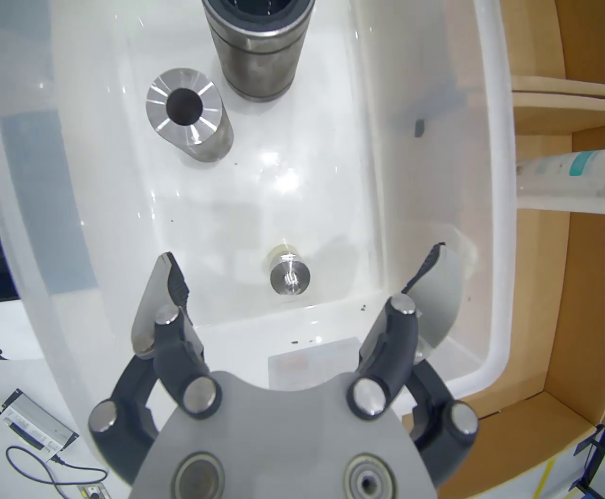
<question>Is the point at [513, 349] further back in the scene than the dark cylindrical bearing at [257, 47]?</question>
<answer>yep</answer>
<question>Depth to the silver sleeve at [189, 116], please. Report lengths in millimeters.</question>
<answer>It's roughly 117 millimeters from the lens.</answer>
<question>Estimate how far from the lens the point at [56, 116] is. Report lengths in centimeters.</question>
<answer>I'd estimate 14.2 centimeters.</answer>
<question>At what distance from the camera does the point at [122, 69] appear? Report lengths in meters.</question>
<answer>The depth is 0.145 meters.</answer>
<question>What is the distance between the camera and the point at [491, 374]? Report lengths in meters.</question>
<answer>Approximately 0.107 meters.</answer>
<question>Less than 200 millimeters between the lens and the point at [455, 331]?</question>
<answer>yep</answer>
